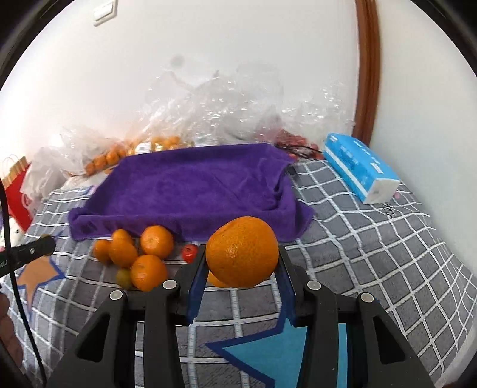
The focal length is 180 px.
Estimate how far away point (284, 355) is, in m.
0.113
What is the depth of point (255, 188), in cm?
29.3
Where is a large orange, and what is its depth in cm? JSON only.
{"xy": [242, 251], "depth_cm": 8.8}
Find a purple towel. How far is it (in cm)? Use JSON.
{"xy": [194, 185], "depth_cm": 30.9}
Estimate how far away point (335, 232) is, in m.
0.215
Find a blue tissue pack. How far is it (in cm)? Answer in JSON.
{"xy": [359, 167], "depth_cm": 25.3}
